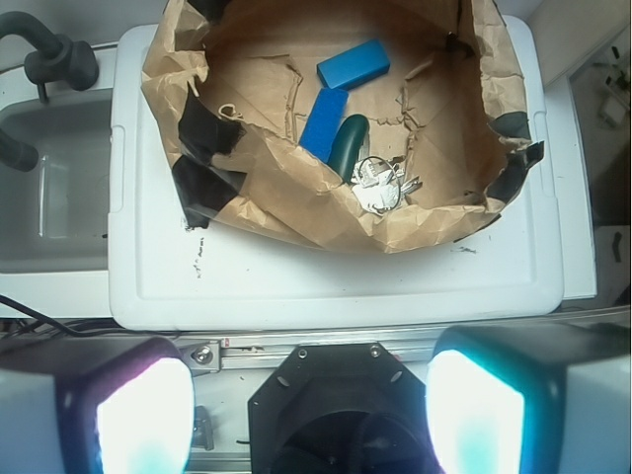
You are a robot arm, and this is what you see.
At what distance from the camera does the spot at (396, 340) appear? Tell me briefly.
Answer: Approximately 28.3 cm.
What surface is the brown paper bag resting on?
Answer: a white plastic lid or board
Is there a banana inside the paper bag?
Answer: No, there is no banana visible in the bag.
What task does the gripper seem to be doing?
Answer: It seems to be picking items out of, or placing them into, an open paper bag.
